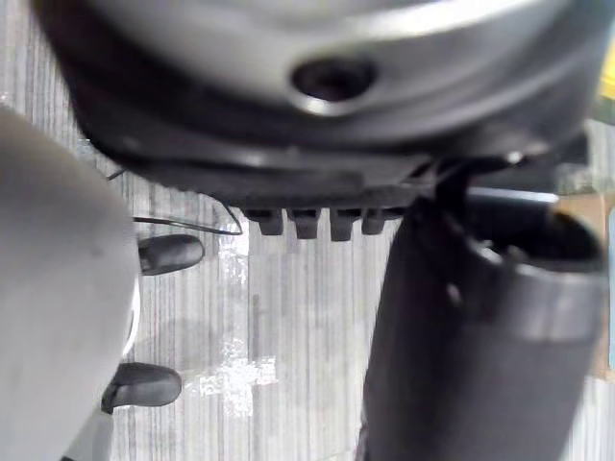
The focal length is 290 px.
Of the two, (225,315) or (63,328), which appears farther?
(225,315)

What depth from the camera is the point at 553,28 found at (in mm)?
39

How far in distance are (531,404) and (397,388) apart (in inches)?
0.91

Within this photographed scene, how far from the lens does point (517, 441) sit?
5.1 centimetres

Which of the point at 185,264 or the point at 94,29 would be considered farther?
the point at 185,264

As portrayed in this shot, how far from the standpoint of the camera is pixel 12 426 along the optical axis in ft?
0.292

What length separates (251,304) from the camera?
2.192 ft

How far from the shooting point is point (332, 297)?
0.759m

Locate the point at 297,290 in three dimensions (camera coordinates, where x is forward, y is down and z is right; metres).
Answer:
(0.715, 0.113, -0.058)

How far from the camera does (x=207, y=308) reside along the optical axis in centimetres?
63.1

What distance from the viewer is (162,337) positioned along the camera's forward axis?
59.6cm

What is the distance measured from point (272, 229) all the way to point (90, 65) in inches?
2.84

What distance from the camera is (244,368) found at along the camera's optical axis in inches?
26.62

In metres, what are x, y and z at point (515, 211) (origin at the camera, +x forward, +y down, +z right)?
(0.051, -0.006, 0.035)

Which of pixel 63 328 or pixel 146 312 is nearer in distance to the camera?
pixel 63 328

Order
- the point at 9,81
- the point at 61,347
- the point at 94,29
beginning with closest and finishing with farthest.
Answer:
1. the point at 94,29
2. the point at 61,347
3. the point at 9,81

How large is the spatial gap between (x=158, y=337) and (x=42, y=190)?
0.565 metres

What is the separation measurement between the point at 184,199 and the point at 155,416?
0.460 metres

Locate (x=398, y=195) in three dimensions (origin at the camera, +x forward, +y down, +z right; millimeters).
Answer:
(63, -11, 17)

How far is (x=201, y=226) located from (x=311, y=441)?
0.638 m

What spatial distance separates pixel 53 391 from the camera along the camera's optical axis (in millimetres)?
105

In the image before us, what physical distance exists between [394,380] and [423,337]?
0.014 meters

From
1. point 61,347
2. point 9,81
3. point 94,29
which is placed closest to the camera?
point 94,29
